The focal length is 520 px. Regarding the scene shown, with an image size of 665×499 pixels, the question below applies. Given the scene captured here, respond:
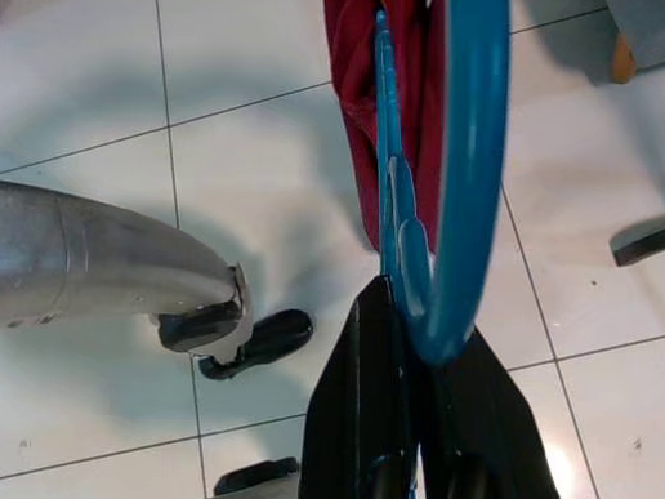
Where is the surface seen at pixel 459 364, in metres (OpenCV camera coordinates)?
(0.018, 0.016, 0.075)

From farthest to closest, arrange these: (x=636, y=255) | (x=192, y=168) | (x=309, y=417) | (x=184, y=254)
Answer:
(x=192, y=168) → (x=636, y=255) → (x=184, y=254) → (x=309, y=417)

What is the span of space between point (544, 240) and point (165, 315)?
593 millimetres

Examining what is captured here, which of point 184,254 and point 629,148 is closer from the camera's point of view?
point 184,254

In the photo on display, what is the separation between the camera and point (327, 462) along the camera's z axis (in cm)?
6.9

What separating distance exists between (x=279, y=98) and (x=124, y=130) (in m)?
0.322

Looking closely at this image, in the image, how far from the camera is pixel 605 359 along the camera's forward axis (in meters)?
0.774

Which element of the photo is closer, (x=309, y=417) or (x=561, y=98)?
(x=309, y=417)

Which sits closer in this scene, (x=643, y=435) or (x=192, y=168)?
(x=643, y=435)

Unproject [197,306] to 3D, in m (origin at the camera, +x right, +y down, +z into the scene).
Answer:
(-0.131, 0.055, 0.520)

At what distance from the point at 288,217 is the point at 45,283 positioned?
59.5 centimetres

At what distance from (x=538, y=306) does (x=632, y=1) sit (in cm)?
44.9

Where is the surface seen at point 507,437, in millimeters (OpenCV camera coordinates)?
(23, 25, 68)

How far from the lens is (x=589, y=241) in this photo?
0.810m

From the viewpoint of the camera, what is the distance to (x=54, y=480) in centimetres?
90.4

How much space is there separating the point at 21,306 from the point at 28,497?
0.724 meters

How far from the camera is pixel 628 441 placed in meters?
0.748

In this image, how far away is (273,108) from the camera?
0.991m

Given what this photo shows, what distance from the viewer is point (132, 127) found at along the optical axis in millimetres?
1050

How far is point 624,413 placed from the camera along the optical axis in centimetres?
75.6

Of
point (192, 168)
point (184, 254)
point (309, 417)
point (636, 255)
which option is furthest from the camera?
point (192, 168)

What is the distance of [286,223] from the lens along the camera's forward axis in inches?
36.72

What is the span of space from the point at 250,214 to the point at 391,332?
0.889 m
